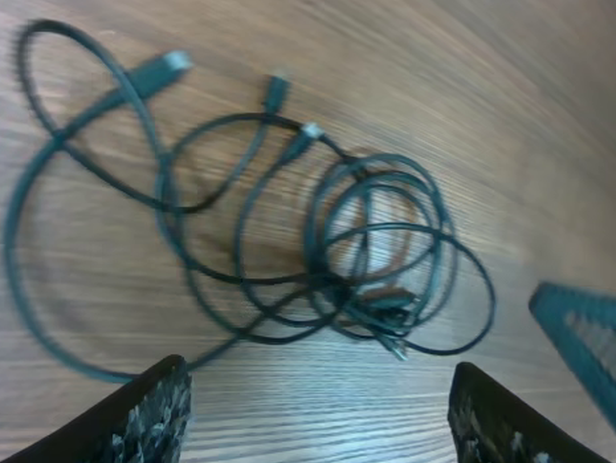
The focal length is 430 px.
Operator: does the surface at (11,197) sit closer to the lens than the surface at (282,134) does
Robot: yes
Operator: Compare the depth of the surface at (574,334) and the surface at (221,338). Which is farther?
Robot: the surface at (221,338)
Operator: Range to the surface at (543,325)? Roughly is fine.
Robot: 185 mm
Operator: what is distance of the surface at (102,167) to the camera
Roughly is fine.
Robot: 190 mm
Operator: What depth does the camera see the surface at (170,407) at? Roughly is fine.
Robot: 85 mm
